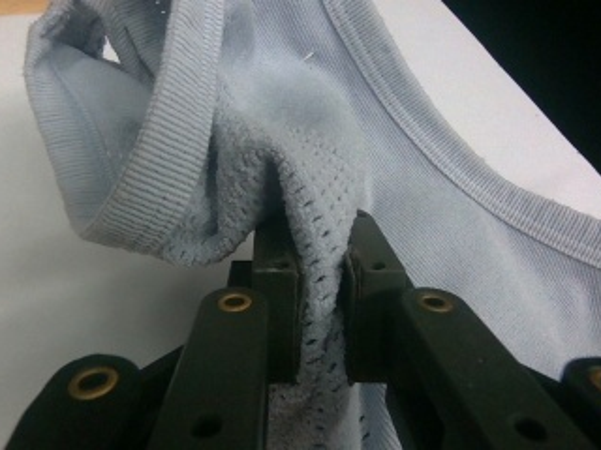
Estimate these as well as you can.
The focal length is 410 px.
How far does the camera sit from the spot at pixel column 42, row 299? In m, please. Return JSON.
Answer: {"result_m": 0.171}
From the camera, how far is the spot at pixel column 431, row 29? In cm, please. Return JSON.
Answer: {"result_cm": 44.0}
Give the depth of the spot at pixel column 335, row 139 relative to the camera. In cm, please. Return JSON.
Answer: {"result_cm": 11.4}
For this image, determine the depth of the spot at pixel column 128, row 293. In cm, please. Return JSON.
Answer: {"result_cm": 18.8}
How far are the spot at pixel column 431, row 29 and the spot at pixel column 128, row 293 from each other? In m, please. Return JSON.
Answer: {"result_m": 0.411}
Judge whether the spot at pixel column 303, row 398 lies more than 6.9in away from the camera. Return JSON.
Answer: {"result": false}
